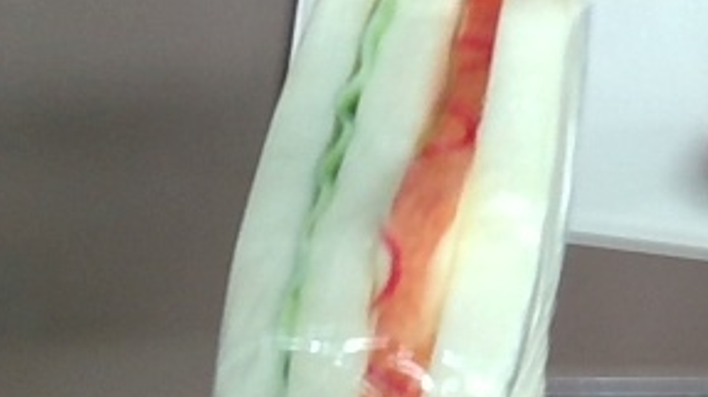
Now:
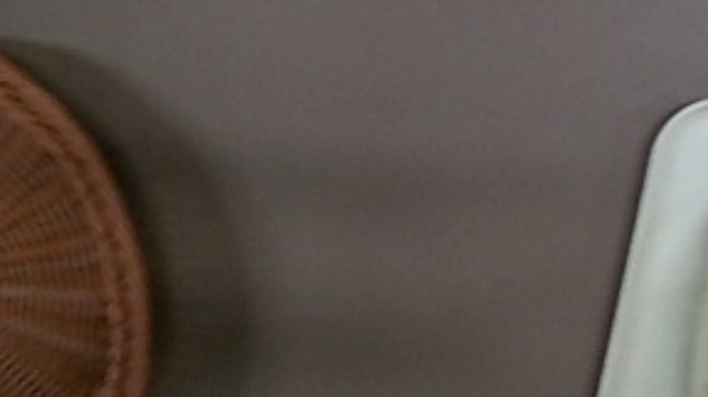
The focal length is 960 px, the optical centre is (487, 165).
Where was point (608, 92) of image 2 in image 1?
out of view
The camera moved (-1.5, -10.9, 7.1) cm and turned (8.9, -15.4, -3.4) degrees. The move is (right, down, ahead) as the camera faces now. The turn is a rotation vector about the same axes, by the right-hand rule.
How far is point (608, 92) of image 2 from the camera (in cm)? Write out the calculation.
In image 1: out of view, so can't triangulate
Estimated depth: about 48.3 cm
